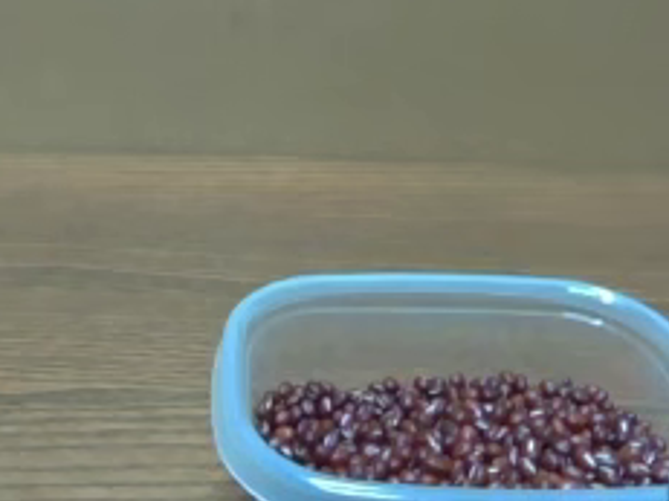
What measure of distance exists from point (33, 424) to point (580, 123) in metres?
0.414

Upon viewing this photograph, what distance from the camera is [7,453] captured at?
36.2 centimetres

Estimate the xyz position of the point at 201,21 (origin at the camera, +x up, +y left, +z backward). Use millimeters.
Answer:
(145, 85, -583)

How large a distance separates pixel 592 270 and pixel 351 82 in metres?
0.192

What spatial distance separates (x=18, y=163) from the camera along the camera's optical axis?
0.594m

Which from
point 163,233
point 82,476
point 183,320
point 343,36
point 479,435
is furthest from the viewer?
point 343,36

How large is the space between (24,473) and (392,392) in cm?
14.3

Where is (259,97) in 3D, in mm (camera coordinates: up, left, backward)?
(101, 50, -610)

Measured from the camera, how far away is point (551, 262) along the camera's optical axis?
1.751 ft

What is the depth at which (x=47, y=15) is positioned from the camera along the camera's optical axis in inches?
22.50

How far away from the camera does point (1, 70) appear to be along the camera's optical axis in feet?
1.922

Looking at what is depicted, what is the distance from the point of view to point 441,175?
0.624 meters

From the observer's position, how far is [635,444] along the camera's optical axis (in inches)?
12.73

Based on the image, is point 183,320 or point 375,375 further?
point 183,320

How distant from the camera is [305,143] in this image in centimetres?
62.9

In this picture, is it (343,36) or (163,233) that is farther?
(343,36)

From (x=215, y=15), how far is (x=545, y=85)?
0.216 m

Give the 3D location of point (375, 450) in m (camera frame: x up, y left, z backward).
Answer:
(-0.067, -0.012, -0.327)

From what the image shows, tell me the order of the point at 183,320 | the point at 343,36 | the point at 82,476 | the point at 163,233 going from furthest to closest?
the point at 343,36
the point at 163,233
the point at 183,320
the point at 82,476

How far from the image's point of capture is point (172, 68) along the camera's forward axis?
595 millimetres

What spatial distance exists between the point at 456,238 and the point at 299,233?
0.088m

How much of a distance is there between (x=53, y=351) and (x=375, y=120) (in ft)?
0.945
